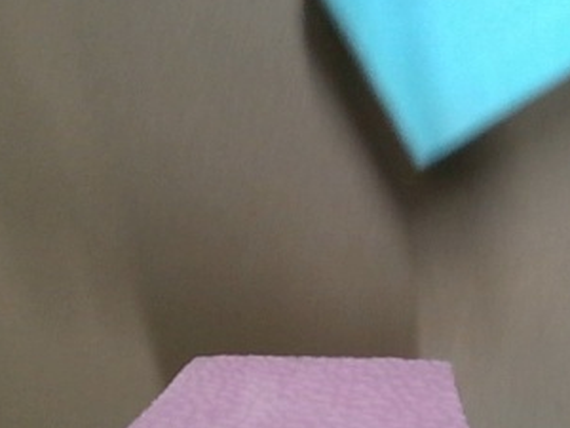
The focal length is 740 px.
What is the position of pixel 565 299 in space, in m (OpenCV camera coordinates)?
(0.074, 0.023, 0.188)

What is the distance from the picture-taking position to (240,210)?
0.653 feet

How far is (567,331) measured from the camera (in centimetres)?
18.8

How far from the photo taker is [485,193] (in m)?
0.189

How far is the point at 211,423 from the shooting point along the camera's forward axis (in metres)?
0.123

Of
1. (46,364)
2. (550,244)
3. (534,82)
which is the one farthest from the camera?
(46,364)

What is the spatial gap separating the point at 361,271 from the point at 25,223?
0.093 meters

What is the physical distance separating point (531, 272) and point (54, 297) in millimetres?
130

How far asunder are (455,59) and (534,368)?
0.320 feet

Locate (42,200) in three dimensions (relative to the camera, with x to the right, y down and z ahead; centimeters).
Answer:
(-6.5, -0.3, 20.7)

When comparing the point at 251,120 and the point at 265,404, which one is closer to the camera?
the point at 265,404

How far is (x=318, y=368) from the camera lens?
154 mm

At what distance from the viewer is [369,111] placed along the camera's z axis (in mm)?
192

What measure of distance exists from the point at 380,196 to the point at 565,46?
74 mm

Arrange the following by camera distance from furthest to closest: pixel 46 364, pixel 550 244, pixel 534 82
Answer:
pixel 46 364
pixel 550 244
pixel 534 82

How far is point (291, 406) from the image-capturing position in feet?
0.428

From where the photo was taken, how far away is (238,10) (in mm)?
196

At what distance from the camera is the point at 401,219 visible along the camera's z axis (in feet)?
0.633

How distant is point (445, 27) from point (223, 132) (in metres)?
0.081

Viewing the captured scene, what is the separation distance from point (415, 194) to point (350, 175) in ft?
0.058

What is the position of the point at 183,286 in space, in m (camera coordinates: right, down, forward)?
(-0.027, 0.020, 0.203)

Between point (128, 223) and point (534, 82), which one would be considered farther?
point (128, 223)

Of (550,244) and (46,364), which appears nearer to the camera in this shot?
(550,244)
